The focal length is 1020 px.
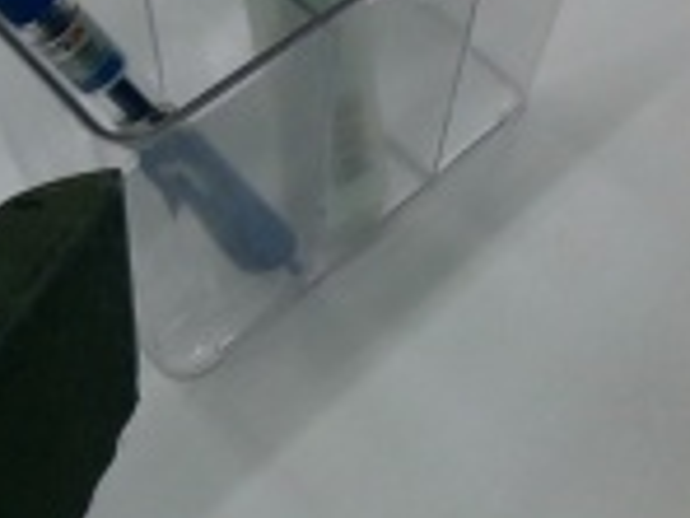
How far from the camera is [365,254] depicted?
26.0 centimetres

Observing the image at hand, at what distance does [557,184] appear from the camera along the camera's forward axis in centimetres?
27.2

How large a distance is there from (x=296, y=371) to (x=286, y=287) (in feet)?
0.07

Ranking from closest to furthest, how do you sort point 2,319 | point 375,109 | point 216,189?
1. point 2,319
2. point 216,189
3. point 375,109

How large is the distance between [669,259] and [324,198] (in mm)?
99

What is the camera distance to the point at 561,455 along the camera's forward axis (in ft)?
0.78

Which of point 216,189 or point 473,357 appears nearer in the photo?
point 216,189

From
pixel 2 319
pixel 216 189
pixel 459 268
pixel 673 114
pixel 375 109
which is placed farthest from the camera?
pixel 673 114

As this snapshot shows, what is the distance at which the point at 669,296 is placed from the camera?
25.7 centimetres

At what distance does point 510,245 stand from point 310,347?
0.193ft

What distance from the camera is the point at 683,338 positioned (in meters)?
0.25

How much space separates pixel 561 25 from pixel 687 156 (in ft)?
0.18

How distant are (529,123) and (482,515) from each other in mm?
110

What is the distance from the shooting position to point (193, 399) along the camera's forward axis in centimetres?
24.1

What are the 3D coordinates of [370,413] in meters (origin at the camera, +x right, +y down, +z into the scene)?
(0.006, 0.035, 0.241)

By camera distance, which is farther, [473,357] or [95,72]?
[473,357]

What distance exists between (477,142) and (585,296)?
0.172 feet

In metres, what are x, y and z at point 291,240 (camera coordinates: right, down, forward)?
(-0.012, -0.004, 0.228)

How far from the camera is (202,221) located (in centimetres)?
19.2

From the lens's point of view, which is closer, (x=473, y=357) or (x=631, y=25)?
(x=473, y=357)

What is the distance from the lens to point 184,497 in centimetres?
23.0

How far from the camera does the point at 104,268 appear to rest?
0.296 feet

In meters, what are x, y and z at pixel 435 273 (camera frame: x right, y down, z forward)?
(0.023, 0.003, 0.258)
